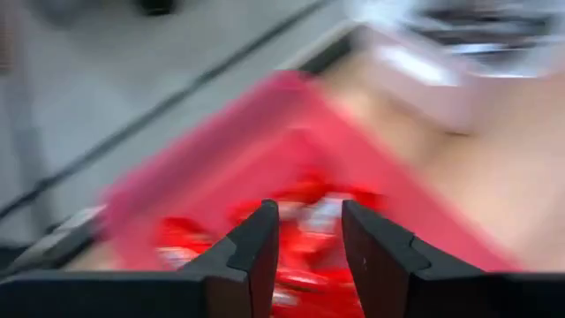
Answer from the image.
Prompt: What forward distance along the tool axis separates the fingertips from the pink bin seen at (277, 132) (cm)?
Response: roughly 17.5 centimeters

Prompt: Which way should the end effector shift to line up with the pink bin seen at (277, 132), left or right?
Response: left

